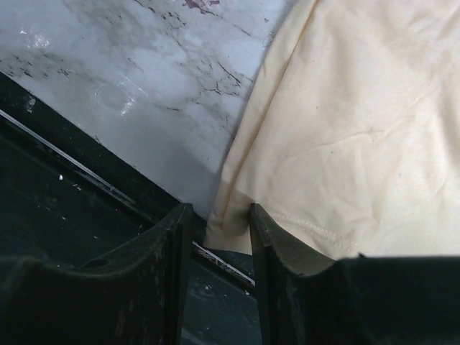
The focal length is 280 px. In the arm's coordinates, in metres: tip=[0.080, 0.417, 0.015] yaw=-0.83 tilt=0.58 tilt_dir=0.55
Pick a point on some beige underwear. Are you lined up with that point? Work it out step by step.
Beige underwear: at (346, 149)
Spot straight below the gripper: (221, 211)
Gap right in the image ≈ 0.066 m
Gap up in the image ≈ 0.031 m
Image right, in the arm's axes = (cos(yaw), sin(yaw)) = (cos(-0.83), sin(-0.83)) = (0.675, -0.738)
Image up, in the arm's axes = (-sin(yaw), cos(yaw)) = (0.738, 0.675)
Move = gap right · image right + gap up · image up = 0.066 · (0.675, -0.738) + 0.031 · (0.738, 0.675) = (0.067, -0.028) m
Goal = tip + move = (0.080, 0.417) + (0.067, -0.028) = (0.147, 0.389) m
Distance to move = √(0.067² + (-0.028)²) = 0.073 m
Lined up (within 0.02 m)? 0.073 ≥ 0.02, so no
